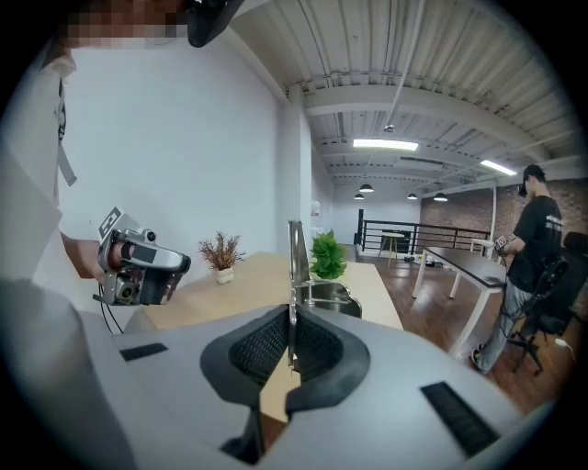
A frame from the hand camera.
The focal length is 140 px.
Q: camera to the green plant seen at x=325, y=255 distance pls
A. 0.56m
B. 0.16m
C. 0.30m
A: A.
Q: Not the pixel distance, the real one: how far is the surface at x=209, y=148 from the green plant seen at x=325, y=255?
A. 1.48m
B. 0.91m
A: B.
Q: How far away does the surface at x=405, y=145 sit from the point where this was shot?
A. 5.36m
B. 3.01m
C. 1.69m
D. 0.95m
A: C.
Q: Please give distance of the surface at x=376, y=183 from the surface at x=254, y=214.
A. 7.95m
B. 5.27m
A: B.
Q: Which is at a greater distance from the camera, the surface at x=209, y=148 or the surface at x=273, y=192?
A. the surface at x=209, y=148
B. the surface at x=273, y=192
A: B.
